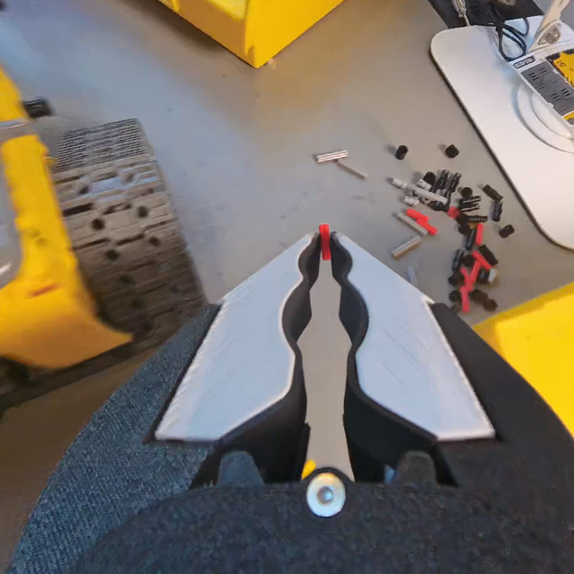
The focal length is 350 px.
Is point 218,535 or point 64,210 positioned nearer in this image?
point 218,535

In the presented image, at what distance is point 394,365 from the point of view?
7.6 cm

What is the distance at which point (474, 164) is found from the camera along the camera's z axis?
0.822ft

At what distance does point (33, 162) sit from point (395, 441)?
0.467ft

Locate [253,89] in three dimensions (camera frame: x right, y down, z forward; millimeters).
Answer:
(-23, -152, 264)

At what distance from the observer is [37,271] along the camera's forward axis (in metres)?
0.107

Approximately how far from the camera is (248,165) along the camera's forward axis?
0.243 m

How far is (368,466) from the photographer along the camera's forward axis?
0.615ft

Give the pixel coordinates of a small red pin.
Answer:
(324,245)

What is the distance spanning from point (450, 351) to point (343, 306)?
36mm

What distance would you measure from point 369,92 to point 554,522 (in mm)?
295

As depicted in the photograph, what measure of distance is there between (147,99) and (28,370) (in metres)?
0.193

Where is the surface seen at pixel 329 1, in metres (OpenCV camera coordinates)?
(0.038, -0.238, 0.274)

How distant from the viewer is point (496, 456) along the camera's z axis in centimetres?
5.7

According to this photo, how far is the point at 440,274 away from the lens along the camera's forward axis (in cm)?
22.3

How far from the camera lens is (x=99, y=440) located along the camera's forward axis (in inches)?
2.72
